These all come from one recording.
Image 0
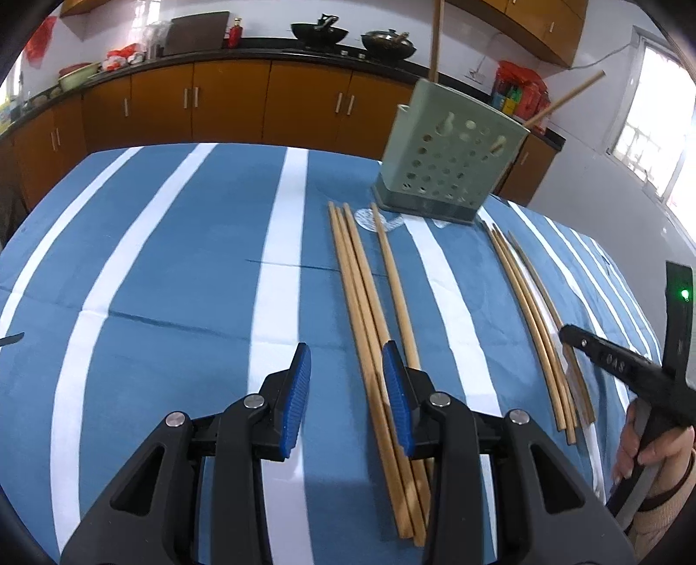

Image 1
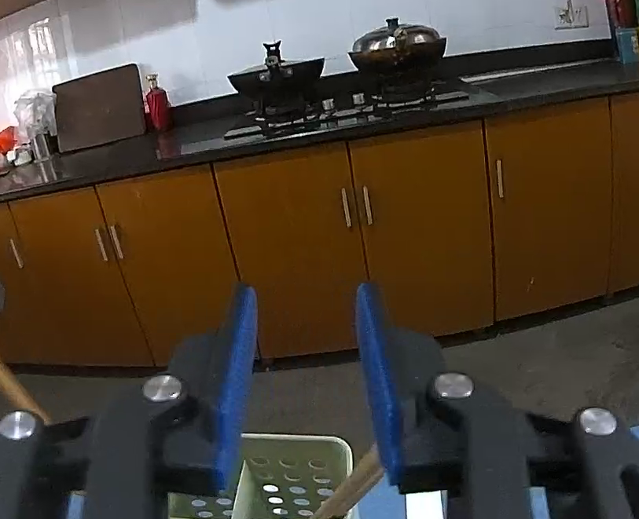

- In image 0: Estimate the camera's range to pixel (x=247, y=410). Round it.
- 7 cm.
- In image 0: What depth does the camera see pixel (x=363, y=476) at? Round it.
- 11 cm.
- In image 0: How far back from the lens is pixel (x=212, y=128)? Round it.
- 106 cm.
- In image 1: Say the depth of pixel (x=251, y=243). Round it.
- 139 cm.
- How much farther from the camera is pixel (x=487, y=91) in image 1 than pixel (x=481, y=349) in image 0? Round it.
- 116 cm.
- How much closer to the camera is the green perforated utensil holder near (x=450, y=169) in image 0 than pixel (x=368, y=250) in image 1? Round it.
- 115 cm.
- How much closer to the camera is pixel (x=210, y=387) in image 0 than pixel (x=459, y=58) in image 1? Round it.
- 153 cm.
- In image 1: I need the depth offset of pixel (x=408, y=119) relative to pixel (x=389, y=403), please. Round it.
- 115 cm.
